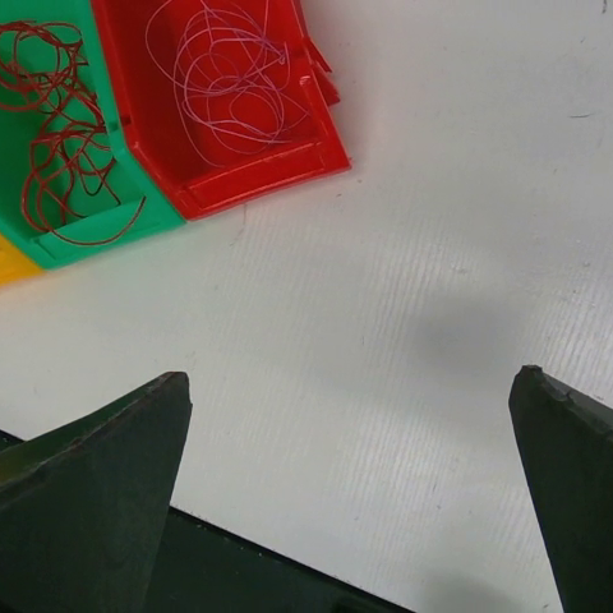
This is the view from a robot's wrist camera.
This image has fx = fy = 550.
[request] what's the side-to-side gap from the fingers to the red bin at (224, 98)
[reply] 9.1 centimeters left, approximately.
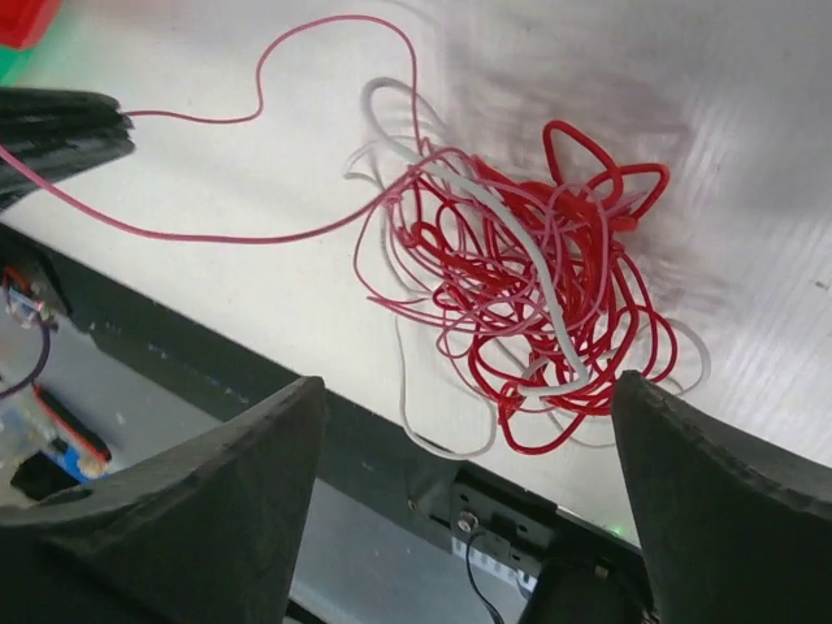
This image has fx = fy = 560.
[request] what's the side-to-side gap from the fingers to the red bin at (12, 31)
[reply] 19.4 centimeters left, approximately.
